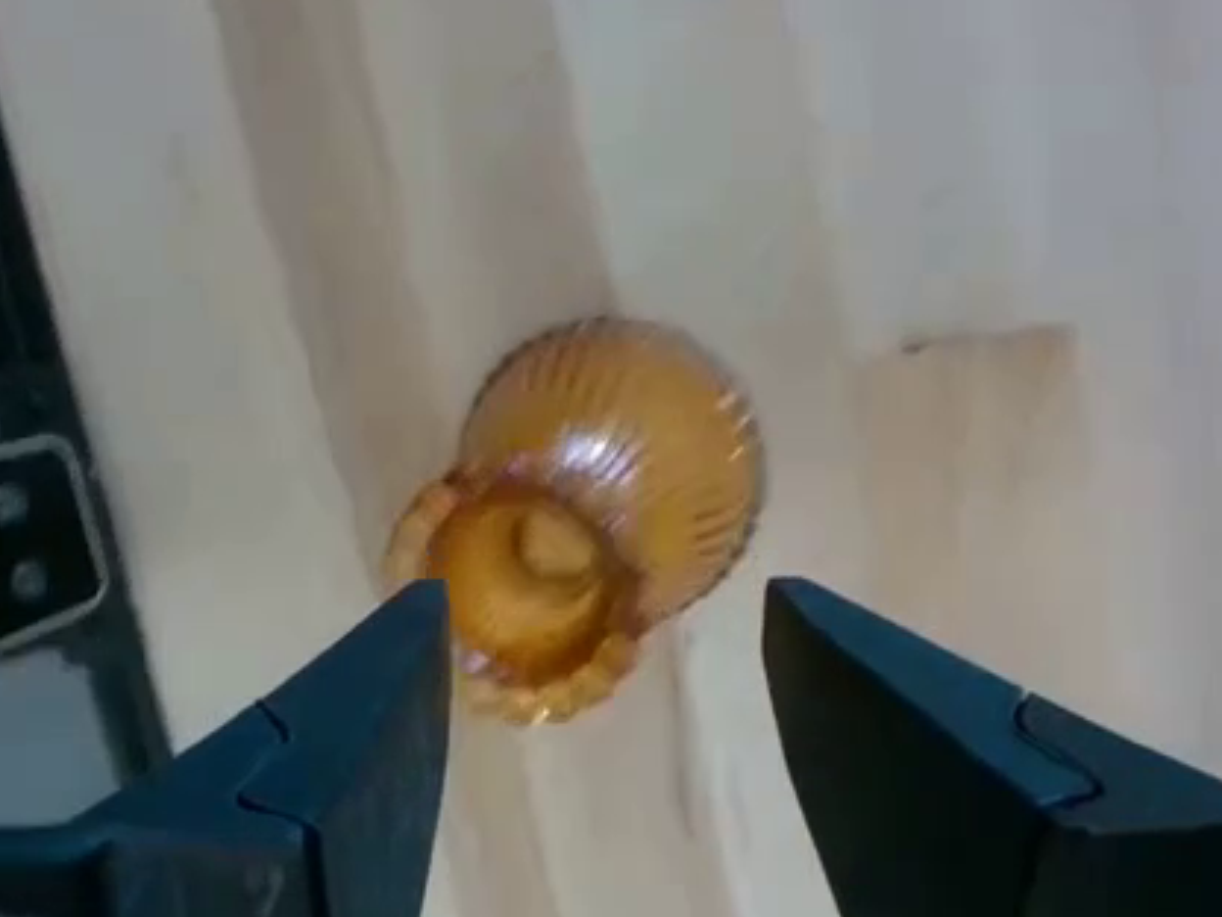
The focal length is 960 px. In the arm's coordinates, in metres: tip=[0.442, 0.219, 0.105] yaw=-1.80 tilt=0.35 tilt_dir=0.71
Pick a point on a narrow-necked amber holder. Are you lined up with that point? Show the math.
Narrow-necked amber holder: pixel (580, 527)
Where the gripper would land: (706, 504)
Gap right in the image: about -0.012 m
Gap up in the image: about 0.006 m (measured in the arm's xy plane; from this camera angle, the point appears below the landing spot)
Image right, in the arm's axes = (cos(yaw), sin(yaw)) = (cos(-1.80), sin(-1.80)) = (-0.227, -0.974)
Image up, in the arm's axes = (-sin(yaw), cos(yaw)) = (0.974, -0.227)
Move = gap right * image right + gap up * image up = -0.012 * (-0.227, -0.974) + 0.006 * (0.974, -0.227) = (0.009, 0.010) m
Target = tip + move = (0.442, 0.219) + (0.009, 0.010) = (0.451, 0.229) m
Length of the move = sqrt(0.009^2 + 0.010^2) = 0.013 m
Lined up (within 0.02 m)? 0.013 < 0.02, so yes
